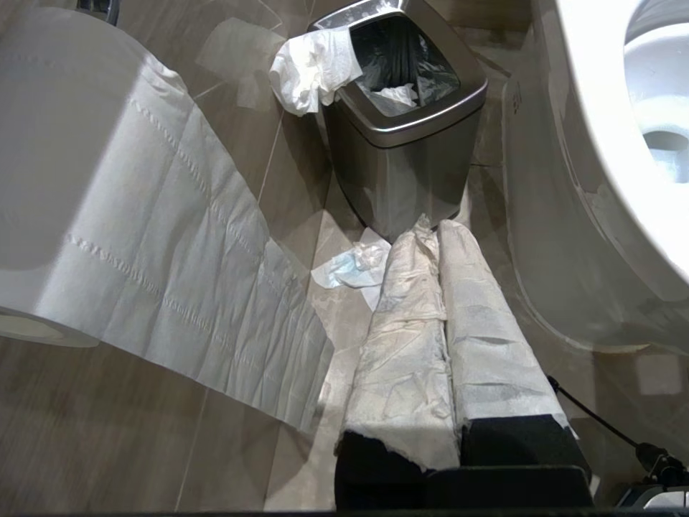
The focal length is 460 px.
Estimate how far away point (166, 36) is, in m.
0.364
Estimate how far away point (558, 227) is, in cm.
64.7
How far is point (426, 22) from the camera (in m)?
0.642
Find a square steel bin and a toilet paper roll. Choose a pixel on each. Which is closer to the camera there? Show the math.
Square steel bin: pixel (402, 143), depth: about 58.1 cm
Toilet paper roll: pixel (36, 179), depth: about 14.3 cm
Comparison: 14.3 < 58.1
Answer: toilet paper roll
